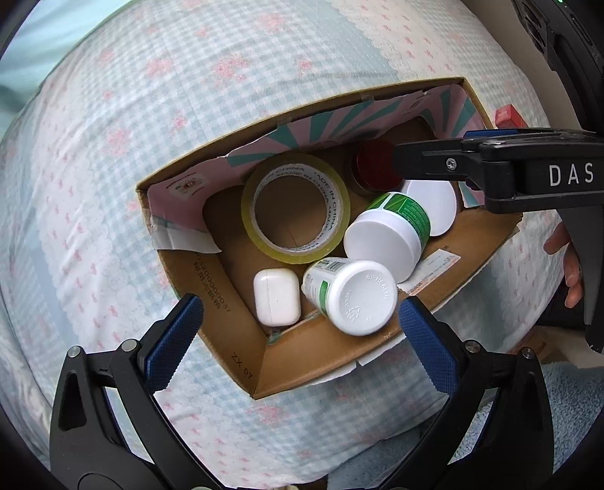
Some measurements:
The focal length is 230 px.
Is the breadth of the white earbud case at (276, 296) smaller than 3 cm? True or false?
false
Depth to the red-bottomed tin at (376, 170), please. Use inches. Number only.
8.1
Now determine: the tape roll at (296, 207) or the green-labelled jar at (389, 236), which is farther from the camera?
tape roll
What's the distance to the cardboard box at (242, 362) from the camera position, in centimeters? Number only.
14.9
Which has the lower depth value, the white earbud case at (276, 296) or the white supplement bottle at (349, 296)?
white supplement bottle
